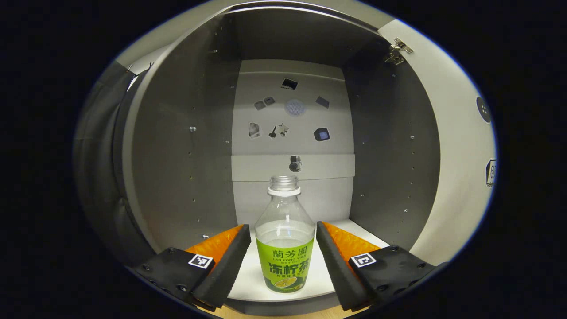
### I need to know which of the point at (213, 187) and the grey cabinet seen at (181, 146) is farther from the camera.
The point at (213, 187).

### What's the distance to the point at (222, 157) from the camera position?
Roughly 29.3 centimetres.

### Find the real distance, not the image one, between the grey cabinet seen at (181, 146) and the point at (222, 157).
Roughly 14.8 centimetres.

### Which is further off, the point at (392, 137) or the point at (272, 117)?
The point at (272, 117).

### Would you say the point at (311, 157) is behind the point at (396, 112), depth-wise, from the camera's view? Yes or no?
Yes.

